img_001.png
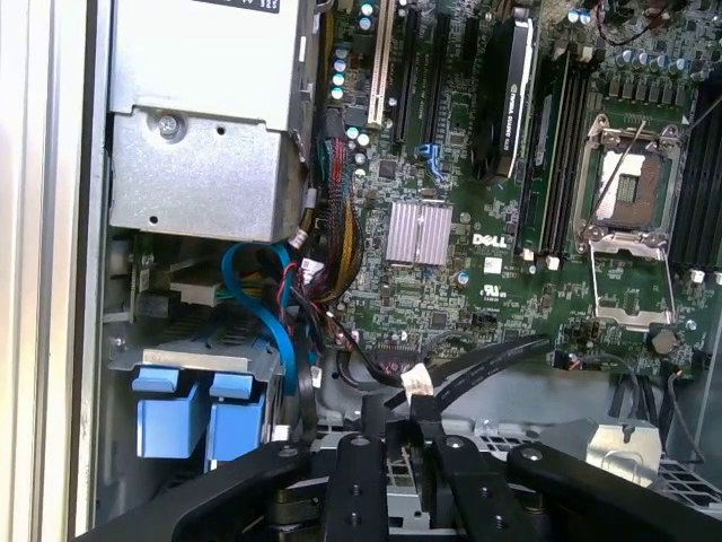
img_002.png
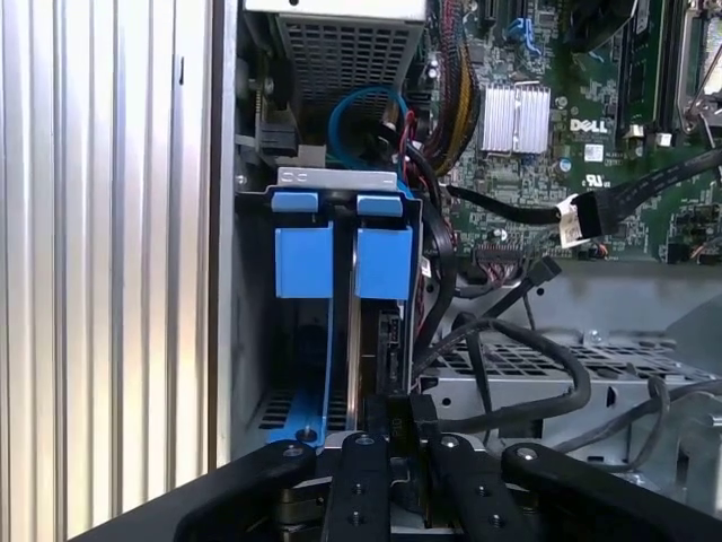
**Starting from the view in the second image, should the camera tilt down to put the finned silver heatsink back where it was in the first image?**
No.

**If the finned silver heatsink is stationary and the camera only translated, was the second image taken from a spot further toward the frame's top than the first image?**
No.

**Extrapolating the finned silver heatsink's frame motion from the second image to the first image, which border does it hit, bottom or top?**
Bottom.

